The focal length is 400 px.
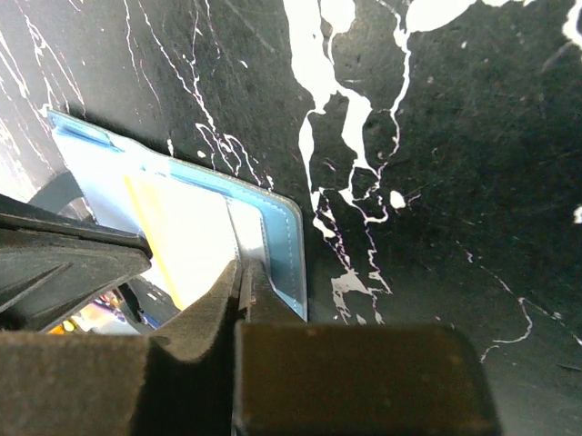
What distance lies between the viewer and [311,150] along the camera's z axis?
0.338 feet

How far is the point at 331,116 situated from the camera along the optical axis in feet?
0.306

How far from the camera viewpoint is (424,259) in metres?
0.100

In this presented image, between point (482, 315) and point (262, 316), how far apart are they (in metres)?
0.054

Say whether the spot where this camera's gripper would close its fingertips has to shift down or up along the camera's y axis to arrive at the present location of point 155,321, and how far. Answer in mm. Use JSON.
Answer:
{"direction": "down", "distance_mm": 74}

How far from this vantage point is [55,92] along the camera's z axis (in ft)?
0.614

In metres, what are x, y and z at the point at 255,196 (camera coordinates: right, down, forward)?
(-0.012, -0.007, 0.128)

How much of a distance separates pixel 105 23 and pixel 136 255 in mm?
100

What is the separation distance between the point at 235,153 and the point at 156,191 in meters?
0.054

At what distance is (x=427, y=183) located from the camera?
0.087 m

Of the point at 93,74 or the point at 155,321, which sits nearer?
the point at 93,74

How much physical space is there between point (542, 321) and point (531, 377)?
2.1 cm

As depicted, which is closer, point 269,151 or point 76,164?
point 269,151

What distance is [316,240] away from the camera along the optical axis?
0.123m

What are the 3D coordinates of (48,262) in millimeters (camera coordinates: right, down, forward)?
(-107, 19, 166)

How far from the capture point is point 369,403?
1.17 inches

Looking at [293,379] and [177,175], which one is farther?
[177,175]

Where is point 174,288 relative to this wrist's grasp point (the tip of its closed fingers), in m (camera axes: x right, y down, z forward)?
(-0.046, 0.019, 0.063)

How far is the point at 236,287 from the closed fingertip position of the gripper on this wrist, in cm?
3.7

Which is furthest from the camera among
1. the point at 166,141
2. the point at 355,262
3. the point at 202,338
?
the point at 166,141

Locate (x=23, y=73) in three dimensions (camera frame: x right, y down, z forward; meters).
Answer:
(-0.144, -0.078, 0.201)

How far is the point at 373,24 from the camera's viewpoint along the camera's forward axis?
2.96 inches

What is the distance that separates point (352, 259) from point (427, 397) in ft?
0.287

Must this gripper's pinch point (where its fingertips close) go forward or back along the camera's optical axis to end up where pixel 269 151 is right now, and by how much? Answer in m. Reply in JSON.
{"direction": "back", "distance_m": 0.035}

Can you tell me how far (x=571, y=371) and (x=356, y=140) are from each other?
7.1 cm

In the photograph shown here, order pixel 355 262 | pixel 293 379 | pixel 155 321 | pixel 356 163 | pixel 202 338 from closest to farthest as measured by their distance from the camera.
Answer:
1. pixel 293 379
2. pixel 202 338
3. pixel 356 163
4. pixel 355 262
5. pixel 155 321

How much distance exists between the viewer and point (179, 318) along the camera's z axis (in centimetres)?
8.5
